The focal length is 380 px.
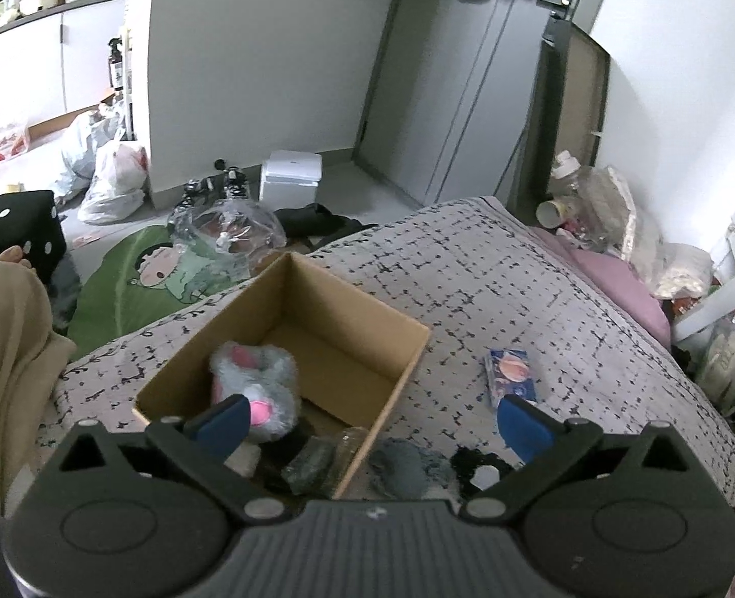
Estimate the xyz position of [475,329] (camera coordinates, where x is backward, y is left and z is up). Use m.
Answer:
(-0.448, -0.132, -0.037)

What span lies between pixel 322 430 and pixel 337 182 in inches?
51.70

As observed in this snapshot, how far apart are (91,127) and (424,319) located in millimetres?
1304

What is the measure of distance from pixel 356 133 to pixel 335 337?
1.406 metres

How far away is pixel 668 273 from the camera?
605 millimetres

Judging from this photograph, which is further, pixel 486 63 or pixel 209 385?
pixel 486 63

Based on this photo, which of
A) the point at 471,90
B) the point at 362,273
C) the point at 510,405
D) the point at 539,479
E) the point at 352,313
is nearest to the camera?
the point at 539,479

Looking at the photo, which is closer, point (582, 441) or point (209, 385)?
point (582, 441)

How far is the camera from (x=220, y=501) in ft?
0.197

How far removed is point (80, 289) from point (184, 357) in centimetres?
90.7

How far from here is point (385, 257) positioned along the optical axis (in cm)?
49.2

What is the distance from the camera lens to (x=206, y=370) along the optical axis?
11.29 inches

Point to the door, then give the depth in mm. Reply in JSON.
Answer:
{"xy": [460, 84], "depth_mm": 1113}

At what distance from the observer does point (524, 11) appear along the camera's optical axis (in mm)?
824

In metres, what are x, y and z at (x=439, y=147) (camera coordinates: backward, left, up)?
(-1.288, -0.259, 0.555)

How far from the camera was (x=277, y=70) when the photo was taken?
109.9 centimetres

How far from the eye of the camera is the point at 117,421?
274mm

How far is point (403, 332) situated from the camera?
323 mm

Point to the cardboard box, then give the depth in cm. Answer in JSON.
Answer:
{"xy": [338, 324], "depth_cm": 35.9}
